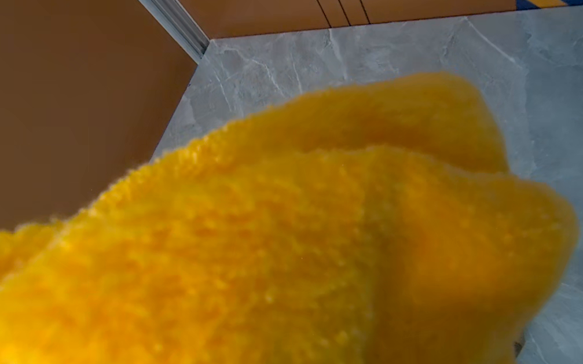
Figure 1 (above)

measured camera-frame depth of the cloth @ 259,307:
54 mm
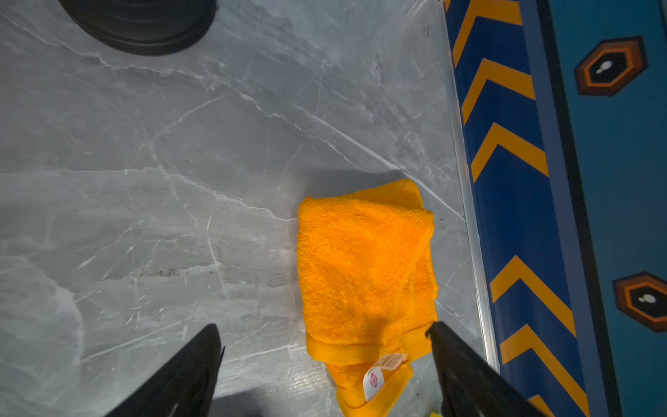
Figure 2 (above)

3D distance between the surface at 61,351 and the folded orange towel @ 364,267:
232 mm
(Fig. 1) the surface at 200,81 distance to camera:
822 mm
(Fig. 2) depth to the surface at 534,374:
300 mm
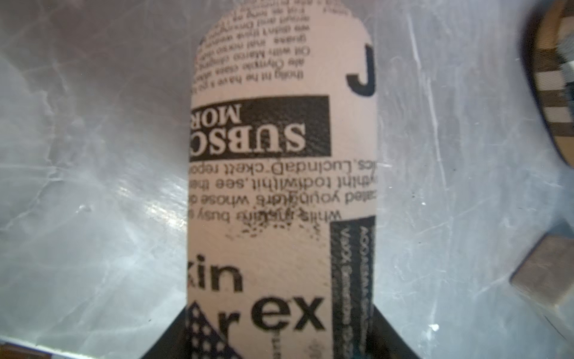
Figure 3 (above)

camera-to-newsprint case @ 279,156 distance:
57 mm
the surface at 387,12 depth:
124 mm
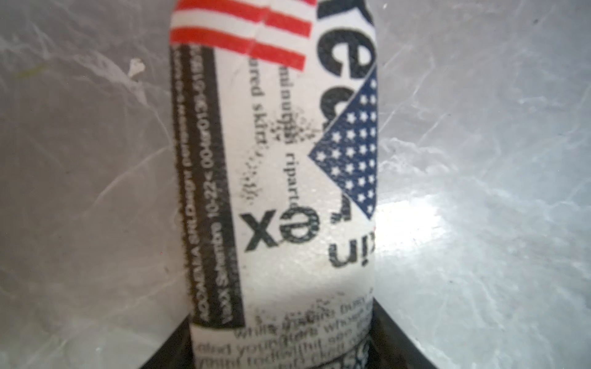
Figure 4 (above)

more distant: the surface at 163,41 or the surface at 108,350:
The surface at 108,350
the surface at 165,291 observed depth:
97 mm
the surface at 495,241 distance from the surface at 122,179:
167 mm
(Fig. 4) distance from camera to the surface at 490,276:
96 mm
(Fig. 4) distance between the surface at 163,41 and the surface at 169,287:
100 mm
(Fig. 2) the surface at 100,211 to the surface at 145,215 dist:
29 mm
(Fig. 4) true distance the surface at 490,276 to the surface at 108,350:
186 mm
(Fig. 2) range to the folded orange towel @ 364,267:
213 mm
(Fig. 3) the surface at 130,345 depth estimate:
131 mm
